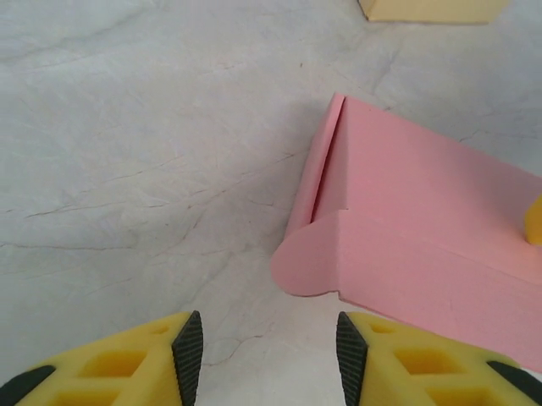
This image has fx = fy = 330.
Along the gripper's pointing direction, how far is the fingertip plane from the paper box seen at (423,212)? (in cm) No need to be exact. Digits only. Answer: 6
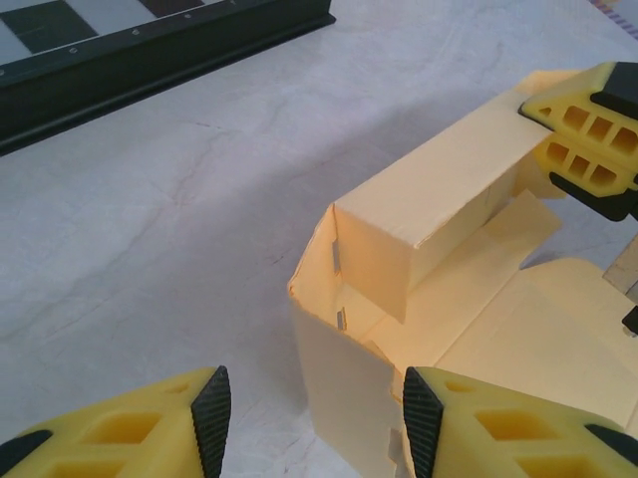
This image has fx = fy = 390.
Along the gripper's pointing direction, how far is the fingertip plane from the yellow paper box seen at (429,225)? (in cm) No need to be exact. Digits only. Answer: 6
